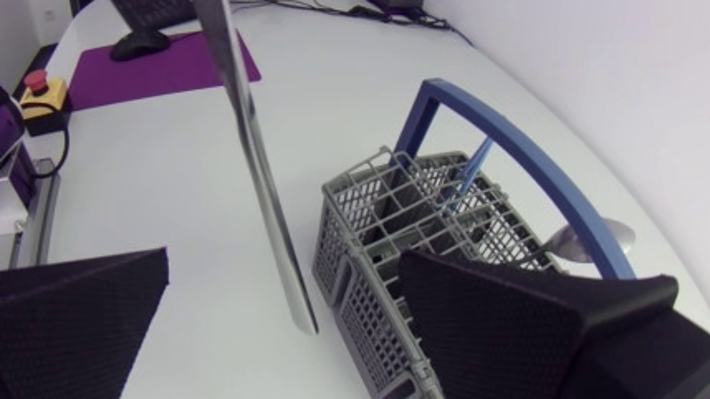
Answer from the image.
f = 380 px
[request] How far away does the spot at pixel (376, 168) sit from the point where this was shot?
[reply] about 30.5 centimeters
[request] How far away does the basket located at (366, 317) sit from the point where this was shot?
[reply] about 26.3 centimeters
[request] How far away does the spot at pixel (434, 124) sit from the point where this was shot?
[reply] about 58.6 centimeters
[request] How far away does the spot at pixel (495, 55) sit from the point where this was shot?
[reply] about 82.3 centimeters
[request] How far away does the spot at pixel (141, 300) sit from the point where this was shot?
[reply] about 7.7 centimeters
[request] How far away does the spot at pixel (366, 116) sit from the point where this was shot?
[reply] about 57.1 centimeters
